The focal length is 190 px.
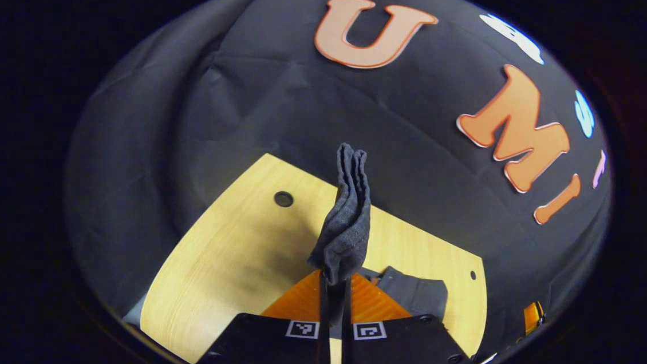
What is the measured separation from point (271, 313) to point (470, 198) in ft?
2.07

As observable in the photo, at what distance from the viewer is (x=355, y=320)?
6.4 cm

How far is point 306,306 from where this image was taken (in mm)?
79

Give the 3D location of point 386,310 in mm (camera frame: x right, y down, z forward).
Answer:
(32, 77, 70)

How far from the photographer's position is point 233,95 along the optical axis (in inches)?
19.87

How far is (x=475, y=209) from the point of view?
451mm

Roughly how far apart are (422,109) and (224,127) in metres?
0.64

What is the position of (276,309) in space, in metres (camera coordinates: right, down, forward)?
(-0.028, 0.078, 0.074)

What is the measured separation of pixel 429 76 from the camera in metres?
0.31

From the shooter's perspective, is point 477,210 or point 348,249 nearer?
point 348,249

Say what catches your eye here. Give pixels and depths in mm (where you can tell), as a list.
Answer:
- jeans (345,225): 130 mm
- table (228,254)

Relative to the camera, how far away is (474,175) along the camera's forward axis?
16.25 inches

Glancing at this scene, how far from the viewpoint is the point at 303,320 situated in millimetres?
64

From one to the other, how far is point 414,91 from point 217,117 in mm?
614

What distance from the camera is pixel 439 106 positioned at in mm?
347

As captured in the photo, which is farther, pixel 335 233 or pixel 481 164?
pixel 481 164
